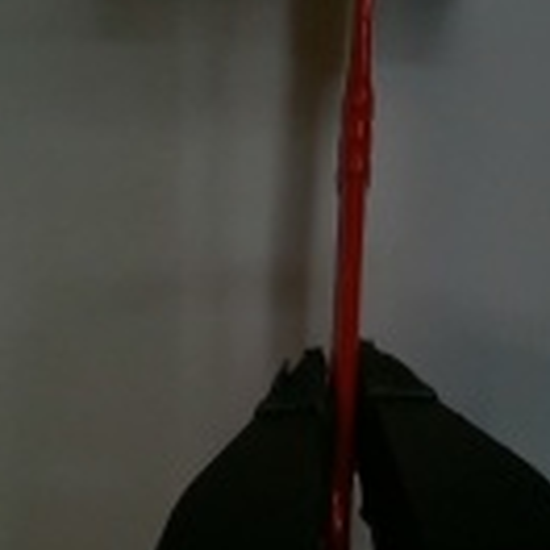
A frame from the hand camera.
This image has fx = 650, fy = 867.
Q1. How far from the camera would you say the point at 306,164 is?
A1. 7.0 inches

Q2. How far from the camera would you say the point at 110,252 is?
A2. 7.1 inches

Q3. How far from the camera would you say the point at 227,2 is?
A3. 7.1 inches

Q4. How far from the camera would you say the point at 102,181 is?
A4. 7.2 inches

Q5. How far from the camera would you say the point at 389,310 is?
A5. 6.9 inches

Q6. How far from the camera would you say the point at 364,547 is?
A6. 6.7 inches

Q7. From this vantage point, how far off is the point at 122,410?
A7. 7.0 inches

